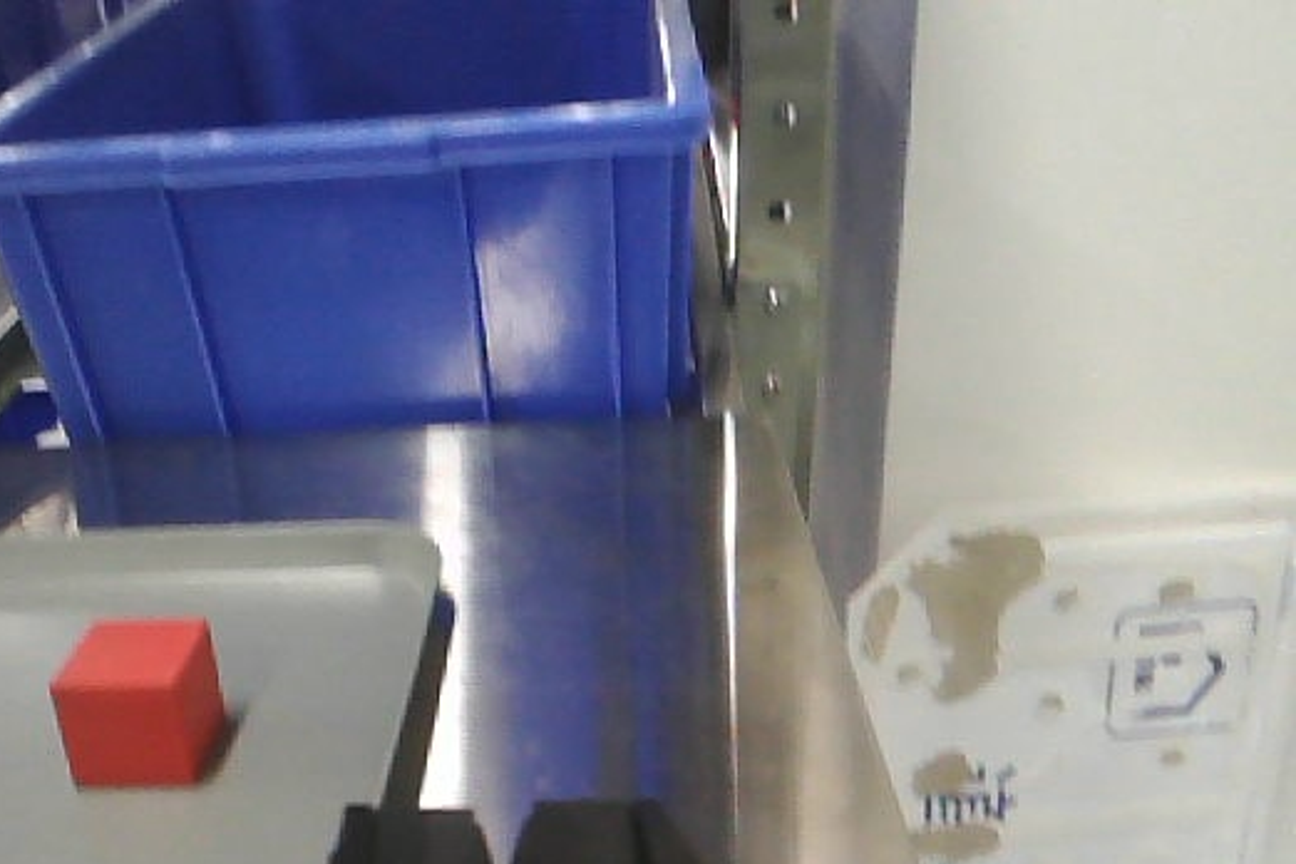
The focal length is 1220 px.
how wide the red block at x=142, y=703 is? Roughly is fine. Answer: 5 cm
distance from camera to the red block at x=142, y=703? Roughly is fine. Answer: Approximately 34 cm.
